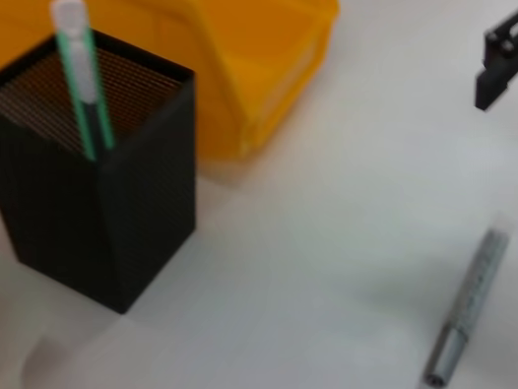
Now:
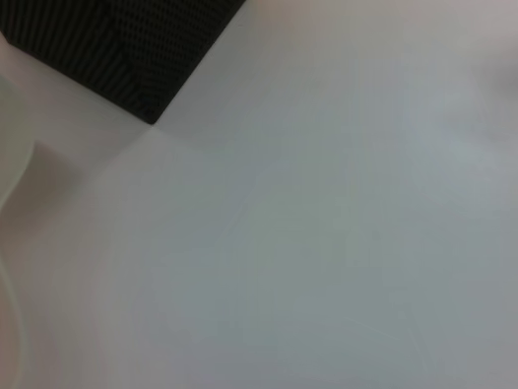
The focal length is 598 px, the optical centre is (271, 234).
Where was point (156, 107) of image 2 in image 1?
[126, 302]
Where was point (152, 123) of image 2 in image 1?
[122, 313]
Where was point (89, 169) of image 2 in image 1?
[72, 349]
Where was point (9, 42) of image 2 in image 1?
[19, 261]
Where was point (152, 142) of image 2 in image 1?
[122, 327]
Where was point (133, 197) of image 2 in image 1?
[106, 368]
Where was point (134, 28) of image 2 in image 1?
[119, 245]
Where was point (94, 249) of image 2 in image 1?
out of view
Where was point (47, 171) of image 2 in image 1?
[40, 351]
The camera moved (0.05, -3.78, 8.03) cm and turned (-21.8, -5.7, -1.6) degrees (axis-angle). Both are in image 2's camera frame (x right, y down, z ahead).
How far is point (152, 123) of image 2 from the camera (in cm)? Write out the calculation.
Match in image 1: (122, 313)
Lens distortion: small
Corrected for the turn = (122, 313) rotated by (21.8, 5.7, 1.6) degrees = (183, 79)
Parallax in y = 79 - 123 = -44 px
Pixels from centre = 79 - 234 = -155 px
Depth = (focal length · move down - pixels from centre · move ahead) / parallax = (598 · (-3.78) - (-155) · 8.03) / (-44) = (-2260.44 - (-1244.65)) / (-44) = -1015.79 / (-44) = 23.1 cm
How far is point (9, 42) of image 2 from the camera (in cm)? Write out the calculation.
Match in image 1: (19, 261)
Lens distortion: small
Corrected for the turn = (19, 261) rotated by (21.8, 5.7, 1.6) degrees = (77, 22)
Parallax in x = 77 - 9 = 68 px
Pixels from centre = 77 - 271 = -194 px
Depth = (focal length · move right - pixels from centre · move ahead) / parallax = (598 · 0.05 - (-194) · 8.03) / 68 = (29.9 - (-1557.82)) / 68 = 1587.72 / 68 = 23.3 cm
